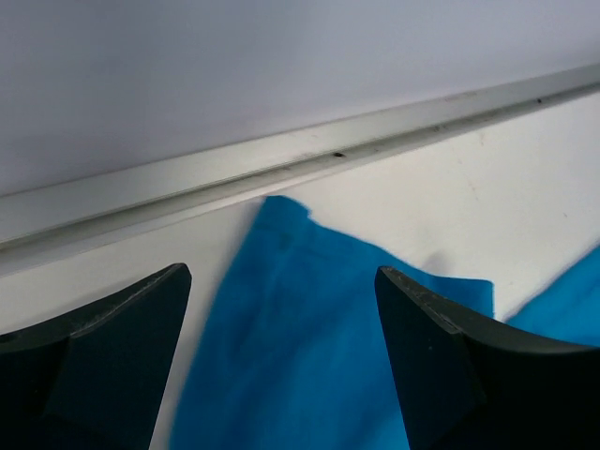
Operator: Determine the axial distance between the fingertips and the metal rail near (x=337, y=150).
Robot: Around 3.8 inches.
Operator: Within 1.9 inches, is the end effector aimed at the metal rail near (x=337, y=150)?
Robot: Yes.
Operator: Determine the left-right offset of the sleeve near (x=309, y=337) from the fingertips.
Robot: 0.5 inches to the right.
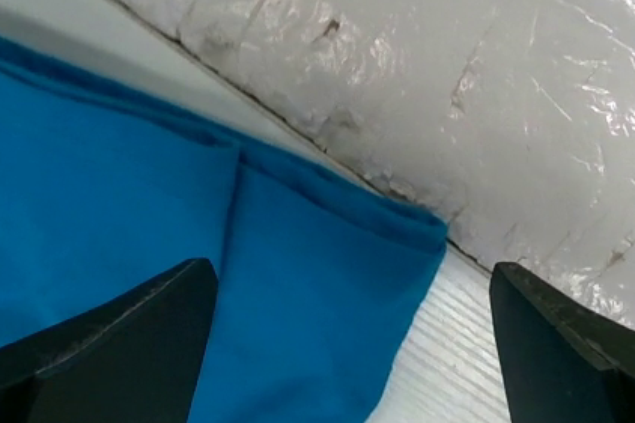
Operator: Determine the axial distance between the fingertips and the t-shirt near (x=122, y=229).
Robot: Around 1.5 inches.
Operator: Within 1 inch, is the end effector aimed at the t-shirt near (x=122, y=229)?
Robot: No.
